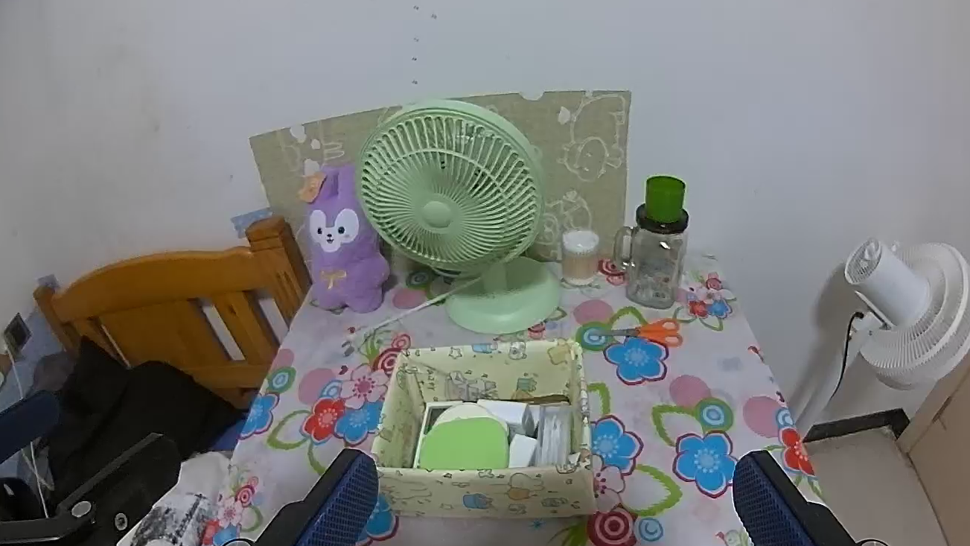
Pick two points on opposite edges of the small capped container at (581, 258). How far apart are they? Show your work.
Physical span ≈ 8.6 cm
Opposite edges: (580, 230), (580, 285)
Span in the image = 285 − 230 = 55 px
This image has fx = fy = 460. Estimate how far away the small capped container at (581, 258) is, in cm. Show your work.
Distance = focal length × physical span / span in the image = 460 × 8.6 / 55 = 71.9 cm
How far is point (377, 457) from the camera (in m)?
0.383
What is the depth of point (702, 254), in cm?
77.9
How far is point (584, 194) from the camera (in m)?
0.702
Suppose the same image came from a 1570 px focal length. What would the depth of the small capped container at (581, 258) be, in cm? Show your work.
Distance = focal length × physical span / span in the image = 1570 × 8.6 / 55 = 245.5 cm
